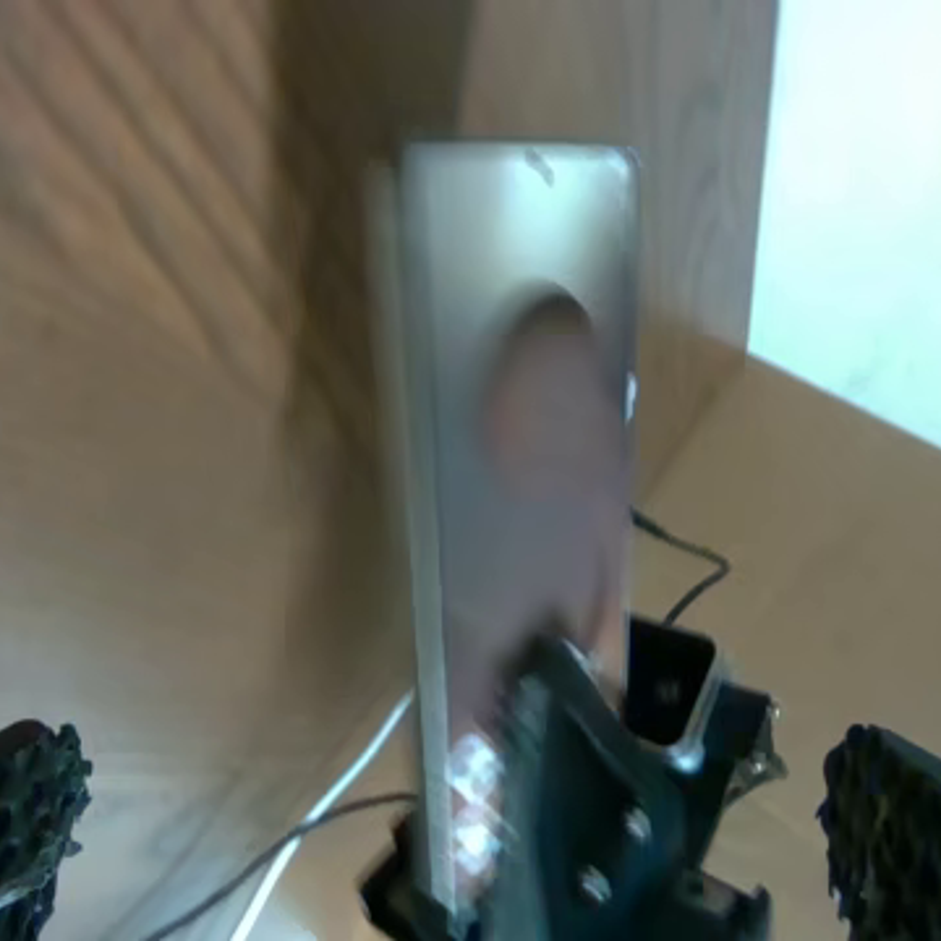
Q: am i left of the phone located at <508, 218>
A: yes
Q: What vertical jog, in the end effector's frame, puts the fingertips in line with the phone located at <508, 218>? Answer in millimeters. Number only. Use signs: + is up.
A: +41
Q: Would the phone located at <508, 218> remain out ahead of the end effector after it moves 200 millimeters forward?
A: no
